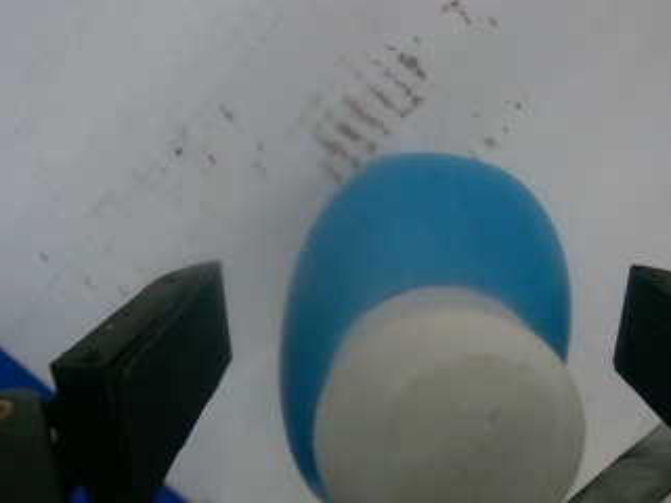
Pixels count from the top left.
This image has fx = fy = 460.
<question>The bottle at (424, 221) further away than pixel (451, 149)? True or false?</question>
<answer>false</answer>
